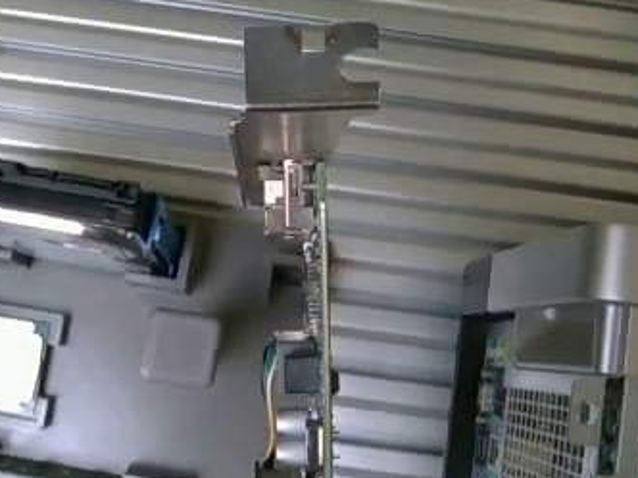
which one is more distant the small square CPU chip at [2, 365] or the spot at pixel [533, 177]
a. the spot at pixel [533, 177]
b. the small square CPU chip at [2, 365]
a.
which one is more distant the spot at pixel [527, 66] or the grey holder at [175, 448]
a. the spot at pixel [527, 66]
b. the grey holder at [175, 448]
a.
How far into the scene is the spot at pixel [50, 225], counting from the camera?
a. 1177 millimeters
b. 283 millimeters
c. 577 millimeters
b.
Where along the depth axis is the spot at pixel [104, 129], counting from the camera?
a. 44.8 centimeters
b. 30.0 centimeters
a.
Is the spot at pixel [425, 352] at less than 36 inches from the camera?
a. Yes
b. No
a.
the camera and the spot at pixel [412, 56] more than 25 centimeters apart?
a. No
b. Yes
b.
